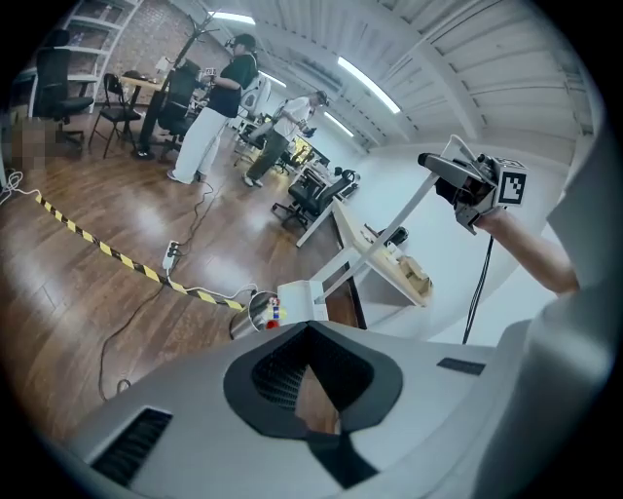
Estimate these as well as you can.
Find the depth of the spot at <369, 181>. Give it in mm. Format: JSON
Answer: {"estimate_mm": 3472}
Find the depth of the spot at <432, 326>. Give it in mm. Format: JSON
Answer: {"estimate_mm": 877}
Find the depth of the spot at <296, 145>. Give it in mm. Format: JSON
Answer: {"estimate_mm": 4225}
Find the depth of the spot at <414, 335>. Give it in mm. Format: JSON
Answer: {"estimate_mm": 965}
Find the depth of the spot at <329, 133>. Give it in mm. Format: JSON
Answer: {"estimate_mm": 4297}
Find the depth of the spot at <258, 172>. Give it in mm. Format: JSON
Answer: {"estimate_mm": 2044}
